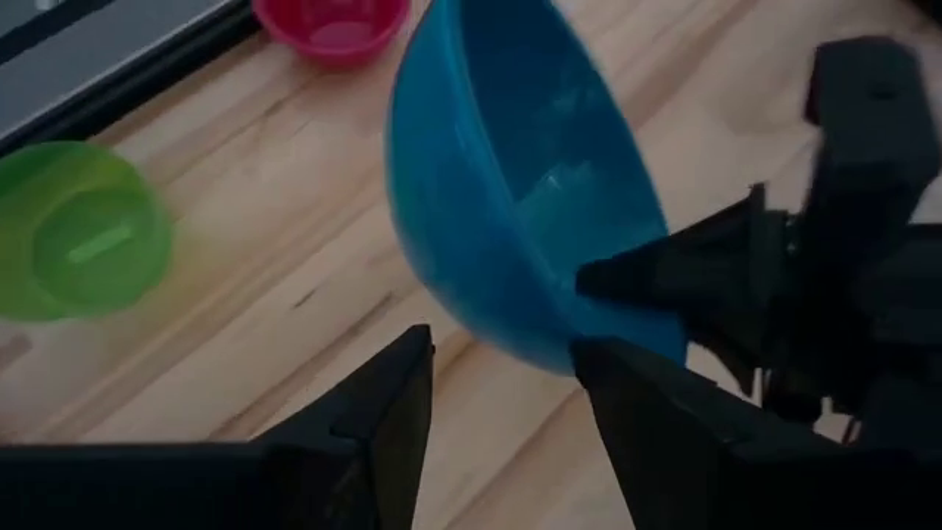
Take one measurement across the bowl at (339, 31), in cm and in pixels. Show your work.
True span ≈ 9.0 cm
Edges: (270, 33), (396, 33)
Apparent span = 396 - 270 = 126 px
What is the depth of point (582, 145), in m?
0.24
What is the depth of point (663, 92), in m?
0.43
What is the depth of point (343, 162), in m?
0.38
